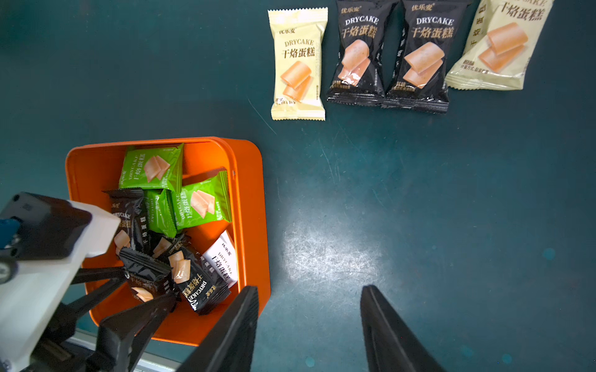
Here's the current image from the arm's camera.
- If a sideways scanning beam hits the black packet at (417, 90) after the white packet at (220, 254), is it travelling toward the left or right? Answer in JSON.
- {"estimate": "right"}
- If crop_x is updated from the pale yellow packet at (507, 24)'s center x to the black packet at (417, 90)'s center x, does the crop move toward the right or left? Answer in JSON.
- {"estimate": "left"}
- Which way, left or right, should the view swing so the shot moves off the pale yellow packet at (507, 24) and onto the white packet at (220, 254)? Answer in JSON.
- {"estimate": "left"}
